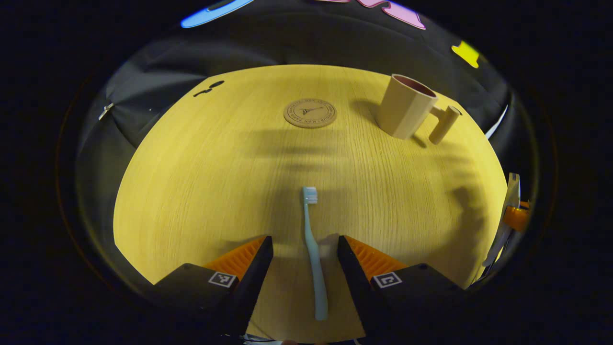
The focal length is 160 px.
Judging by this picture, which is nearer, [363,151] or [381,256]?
[381,256]

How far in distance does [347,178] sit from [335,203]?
43mm

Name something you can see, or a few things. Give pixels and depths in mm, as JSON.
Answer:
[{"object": "wooden desktop", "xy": [201, 182], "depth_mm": 190}, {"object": "pale blue toothbrush", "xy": [313, 249], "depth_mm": 144}, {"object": "round cork coaster", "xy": [310, 113], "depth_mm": 261}, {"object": "beige cup", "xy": [406, 105], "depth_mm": 164}]

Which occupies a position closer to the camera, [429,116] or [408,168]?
[408,168]

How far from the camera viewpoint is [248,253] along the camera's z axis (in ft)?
0.335

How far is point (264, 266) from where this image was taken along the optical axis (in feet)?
0.345

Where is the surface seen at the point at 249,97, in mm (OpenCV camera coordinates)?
(-130, -206, 295)

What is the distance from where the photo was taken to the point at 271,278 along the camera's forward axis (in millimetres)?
133

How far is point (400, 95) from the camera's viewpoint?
156mm

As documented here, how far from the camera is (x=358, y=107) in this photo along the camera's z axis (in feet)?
0.910

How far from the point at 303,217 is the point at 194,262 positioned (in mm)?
170

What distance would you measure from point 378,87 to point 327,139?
0.976 feet

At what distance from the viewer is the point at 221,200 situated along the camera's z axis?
179 millimetres

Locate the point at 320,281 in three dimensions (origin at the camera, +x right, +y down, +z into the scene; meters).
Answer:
(0.015, 0.124, 0.123)

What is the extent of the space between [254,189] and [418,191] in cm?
23.5

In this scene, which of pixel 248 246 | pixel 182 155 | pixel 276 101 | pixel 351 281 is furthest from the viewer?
pixel 276 101

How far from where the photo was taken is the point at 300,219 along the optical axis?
170mm

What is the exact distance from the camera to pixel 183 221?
159 mm
